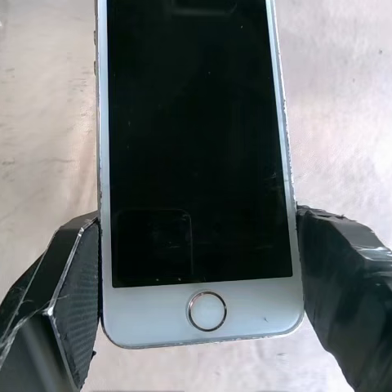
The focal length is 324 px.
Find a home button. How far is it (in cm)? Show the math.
Position in the image: (206, 310)
Edges: (206, 291), (206, 331)
Apparent size = 331 - 291 = 40 px
Actual size ≈ 1.0 cm
Distance from the camera = focal length · actual size / apparent size = 324 · 1.0 / 40 = 8.1 cm
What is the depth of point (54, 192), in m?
0.141
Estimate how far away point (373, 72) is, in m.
0.184
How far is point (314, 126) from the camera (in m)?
0.170
